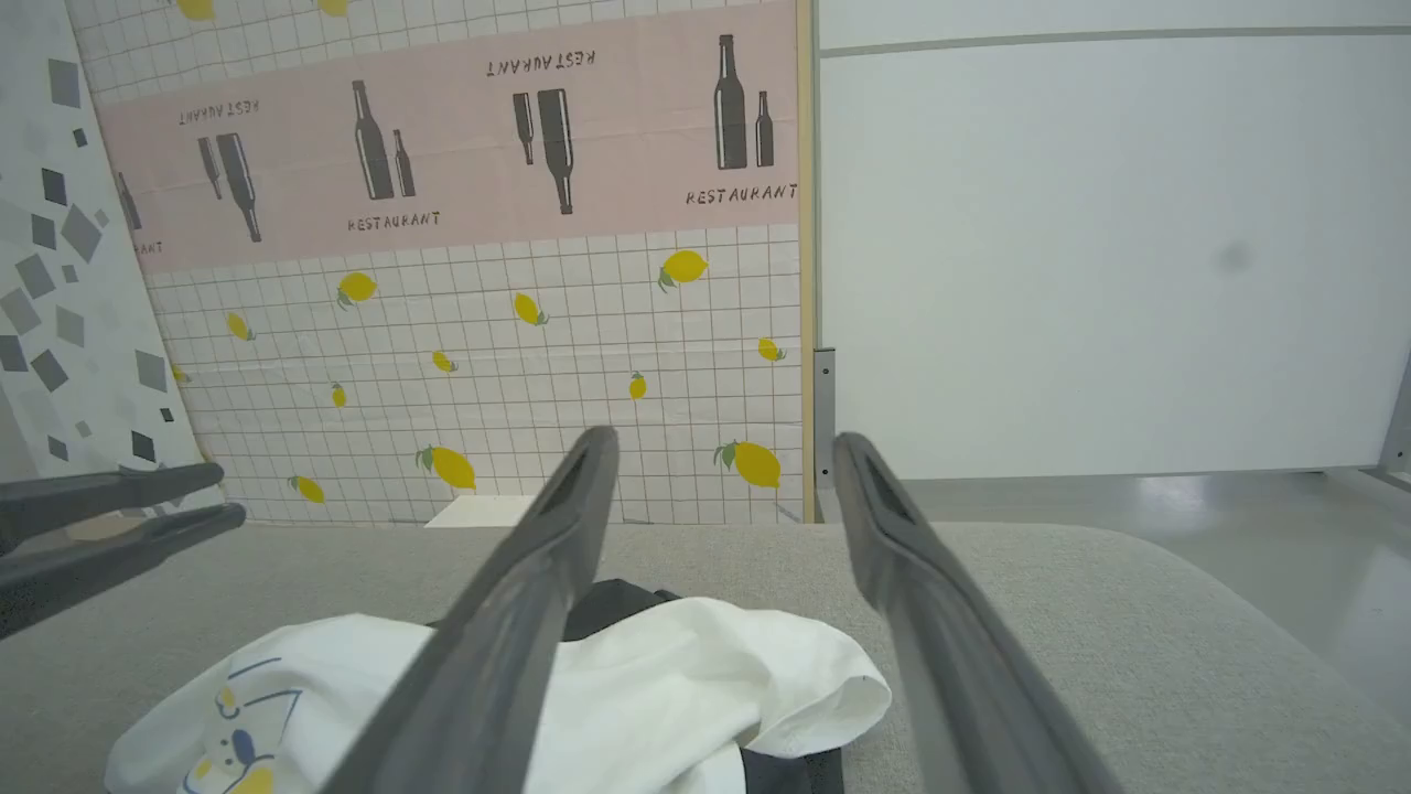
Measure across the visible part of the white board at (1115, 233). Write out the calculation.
Physical size ~ 84.0 cm
Endpoints: (1111, 42), (1122, 472)
Size in pixels = sqrt((1122 - 1111)**2 + (472 - 42)**2) = 430 px
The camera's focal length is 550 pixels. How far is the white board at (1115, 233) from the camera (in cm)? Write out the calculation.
Distance from the camera = focal length * physical size / size in pixels = 550 * 84.0 / 430 = 107.4 cm
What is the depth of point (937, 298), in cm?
108.8
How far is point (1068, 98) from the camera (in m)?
0.959
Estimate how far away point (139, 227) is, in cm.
102.9
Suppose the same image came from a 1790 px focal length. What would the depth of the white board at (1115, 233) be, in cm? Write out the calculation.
Distance from the camera = focal length * physical size / size in pixels = 1790 * 84.0 / 430 = 349.7 cm
